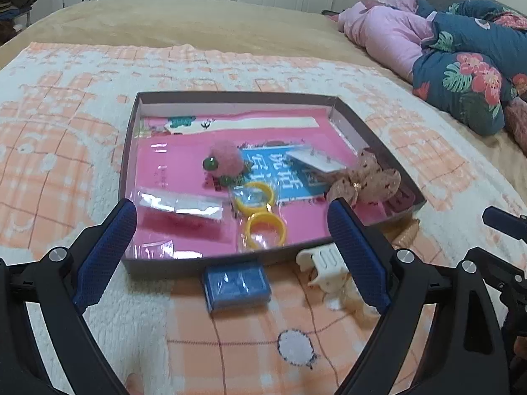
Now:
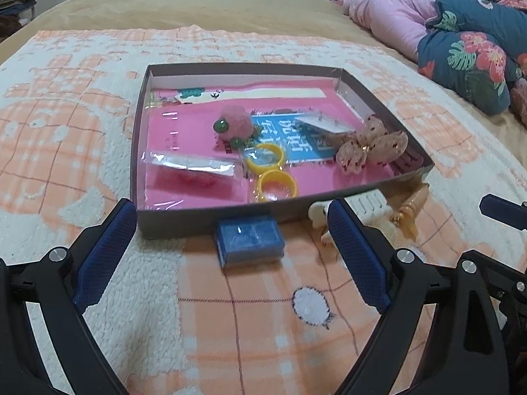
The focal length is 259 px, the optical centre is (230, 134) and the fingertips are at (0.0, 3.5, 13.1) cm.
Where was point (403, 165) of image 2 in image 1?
[395, 202]
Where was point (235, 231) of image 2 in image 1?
[222, 279]
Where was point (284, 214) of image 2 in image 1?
[272, 259]
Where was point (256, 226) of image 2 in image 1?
[244, 273]
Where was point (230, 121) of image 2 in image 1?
[219, 160]
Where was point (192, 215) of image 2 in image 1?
[180, 264]
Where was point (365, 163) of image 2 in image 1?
[357, 202]
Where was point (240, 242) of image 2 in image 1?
[227, 290]
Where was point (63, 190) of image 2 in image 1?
[51, 225]
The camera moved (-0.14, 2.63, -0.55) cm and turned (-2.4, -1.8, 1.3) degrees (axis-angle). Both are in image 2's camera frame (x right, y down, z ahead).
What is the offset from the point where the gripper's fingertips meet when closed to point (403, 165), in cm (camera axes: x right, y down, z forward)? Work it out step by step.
Match in image 1: (395, 202)
Lens distortion: too large to triangulate
Depth ~ 23.9 cm
Right of the camera ~ 19.3 cm
Down from the camera ~ 3.4 cm
Offset = (right, down, depth) - fingertips = (19.3, 3.4, 23.9) - (0.0, 3.5, 13.1) = (19.3, -0.1, 10.8) cm
Would closing now pinch that exact spot? no
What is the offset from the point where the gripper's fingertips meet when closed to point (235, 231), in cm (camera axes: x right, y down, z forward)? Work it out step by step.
Match in image 1: (222, 279)
Lens distortion: too large to triangulate
Depth ~ 16.5 cm
Right of the camera ~ 0.4 cm
Down from the camera ~ 6.5 cm
Offset = (right, down, depth) - fingertips = (0.4, 6.5, 16.5) - (0.0, 3.5, 13.1) = (0.4, 3.0, 3.4) cm
Would closing now pinch that exact spot? no
